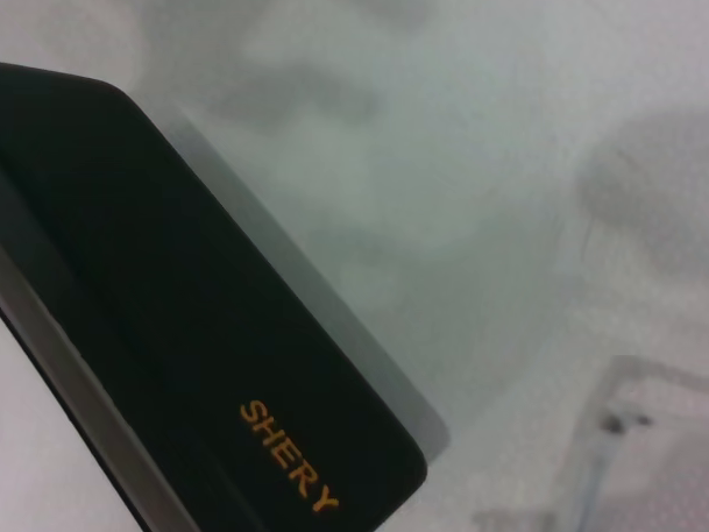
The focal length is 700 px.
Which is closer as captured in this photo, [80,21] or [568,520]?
[568,520]

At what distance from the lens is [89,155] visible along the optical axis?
7.80 inches

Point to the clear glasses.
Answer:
(630, 449)

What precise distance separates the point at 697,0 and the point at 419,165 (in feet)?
0.349

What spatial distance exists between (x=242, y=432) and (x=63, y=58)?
0.179 m

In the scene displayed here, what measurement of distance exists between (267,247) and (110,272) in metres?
0.076

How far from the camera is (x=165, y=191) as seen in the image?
0.208 metres

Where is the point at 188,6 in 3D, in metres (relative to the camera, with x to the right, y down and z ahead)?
(-0.061, -0.096, 0.262)

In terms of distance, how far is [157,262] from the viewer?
0.183 m

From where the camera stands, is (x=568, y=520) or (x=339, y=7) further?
(x=339, y=7)

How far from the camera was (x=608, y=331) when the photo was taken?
217 millimetres

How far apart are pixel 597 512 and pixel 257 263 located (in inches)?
4.86

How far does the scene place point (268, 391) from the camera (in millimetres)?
173

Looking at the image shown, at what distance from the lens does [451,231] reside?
9.09 inches

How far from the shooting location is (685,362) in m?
0.212

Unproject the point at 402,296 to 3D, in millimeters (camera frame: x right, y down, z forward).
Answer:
(16, 10, 229)

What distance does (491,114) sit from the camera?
23.7 centimetres
